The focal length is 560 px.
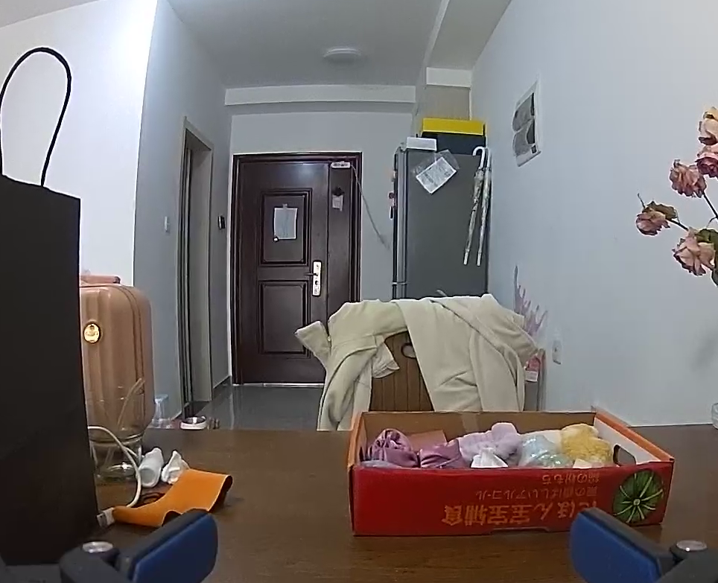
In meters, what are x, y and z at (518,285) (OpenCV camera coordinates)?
(0.774, -0.040, 2.642)

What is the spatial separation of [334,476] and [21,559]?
1.340 ft

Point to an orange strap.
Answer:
(176,498)

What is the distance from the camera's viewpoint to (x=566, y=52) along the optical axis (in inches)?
76.47

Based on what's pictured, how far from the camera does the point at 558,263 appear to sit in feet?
6.840

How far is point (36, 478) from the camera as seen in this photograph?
1.161 feet

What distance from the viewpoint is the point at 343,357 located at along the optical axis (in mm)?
1354

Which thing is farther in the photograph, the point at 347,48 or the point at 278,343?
the point at 278,343

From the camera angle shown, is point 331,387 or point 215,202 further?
point 215,202

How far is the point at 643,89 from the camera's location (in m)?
1.350

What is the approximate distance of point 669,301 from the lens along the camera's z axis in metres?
1.252

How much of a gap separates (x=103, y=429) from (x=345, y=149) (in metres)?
4.555

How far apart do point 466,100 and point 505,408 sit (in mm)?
3114

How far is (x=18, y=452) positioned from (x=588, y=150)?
6.188 ft

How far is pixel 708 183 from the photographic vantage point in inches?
41.67

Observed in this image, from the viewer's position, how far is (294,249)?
196.91 inches

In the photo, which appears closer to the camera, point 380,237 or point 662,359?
point 662,359

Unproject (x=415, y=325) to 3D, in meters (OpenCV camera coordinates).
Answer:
(0.140, 0.083, 1.383)
